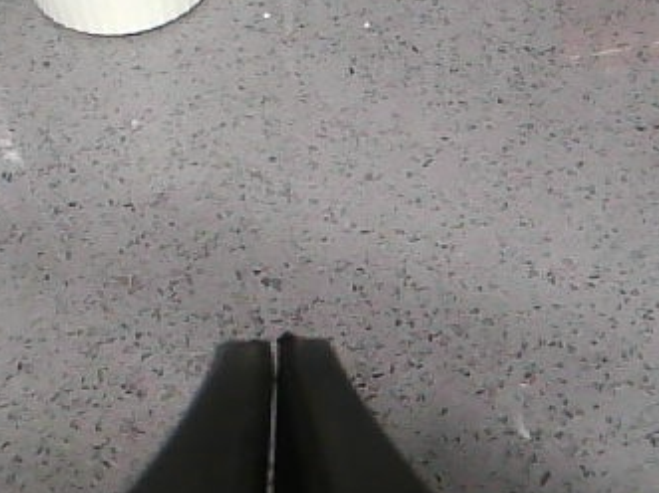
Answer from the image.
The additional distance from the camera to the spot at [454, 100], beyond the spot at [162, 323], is 4.8 cm.
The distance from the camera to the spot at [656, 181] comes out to 32.1 cm.
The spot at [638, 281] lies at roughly 30.0 cm from the camera.
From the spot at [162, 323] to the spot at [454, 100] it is 12.9 cm.
